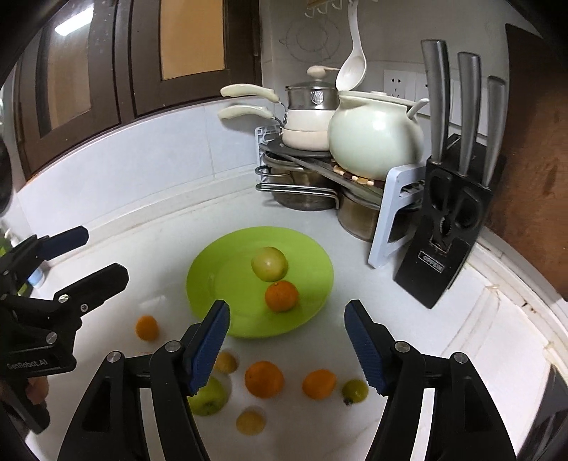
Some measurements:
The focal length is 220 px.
Input: Sweeping the black knife block at column 429, row 269 away from the yellowish fruit at column 269, row 263 means moving it which way in the image, left or right?
Output: Right
Input: Would a robot be mistaken if it reported that the black knife block at column 429, row 269 appears left of the yellowish fruit at column 269, row 263 in the camera image?
Output: Yes
Input: If a lid made to fit the yellowish fruit at column 269, row 263 were put over the green plate at column 222, row 272, would it be too small?
Output: Yes
Input: From one position equally far from both, which of the green plate at column 222, row 272 or the yellowish fruit at column 269, row 263 would still fit entirely in the frame at a tighter zoom?
Output: The yellowish fruit
